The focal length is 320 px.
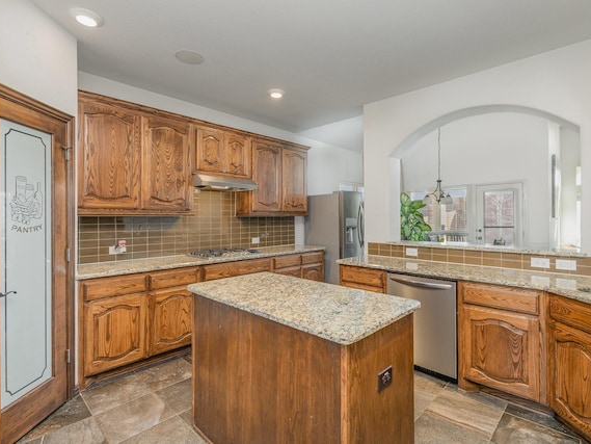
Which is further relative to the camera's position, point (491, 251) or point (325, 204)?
point (325, 204)

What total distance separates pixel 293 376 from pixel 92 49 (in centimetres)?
285

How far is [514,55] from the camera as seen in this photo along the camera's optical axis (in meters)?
2.63

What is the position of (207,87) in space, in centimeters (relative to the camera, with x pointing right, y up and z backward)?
(-91, 139, -335)

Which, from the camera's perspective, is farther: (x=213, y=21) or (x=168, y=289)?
(x=168, y=289)

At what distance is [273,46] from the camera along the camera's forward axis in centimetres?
253

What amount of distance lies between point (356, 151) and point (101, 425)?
218 inches

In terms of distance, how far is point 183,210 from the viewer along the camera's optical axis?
3.41m

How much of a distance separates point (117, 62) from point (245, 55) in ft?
3.68

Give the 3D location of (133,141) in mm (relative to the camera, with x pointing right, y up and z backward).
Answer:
(-1495, 739, -3003)

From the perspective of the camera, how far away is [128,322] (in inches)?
108

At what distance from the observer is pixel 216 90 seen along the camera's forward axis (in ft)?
11.3

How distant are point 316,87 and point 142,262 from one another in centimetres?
248

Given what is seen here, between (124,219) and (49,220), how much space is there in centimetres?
100

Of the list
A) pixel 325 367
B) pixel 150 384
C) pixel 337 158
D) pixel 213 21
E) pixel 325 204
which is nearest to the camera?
pixel 325 367

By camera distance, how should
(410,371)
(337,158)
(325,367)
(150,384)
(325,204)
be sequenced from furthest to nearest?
1. (337,158)
2. (325,204)
3. (150,384)
4. (410,371)
5. (325,367)

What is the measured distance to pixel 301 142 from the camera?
5.26 m

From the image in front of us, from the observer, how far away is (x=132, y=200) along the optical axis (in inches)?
118

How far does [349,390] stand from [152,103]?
342 centimetres

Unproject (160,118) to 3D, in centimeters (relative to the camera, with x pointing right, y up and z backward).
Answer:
(-133, 102, -320)

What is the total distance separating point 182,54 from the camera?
265cm

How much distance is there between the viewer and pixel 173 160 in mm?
3304
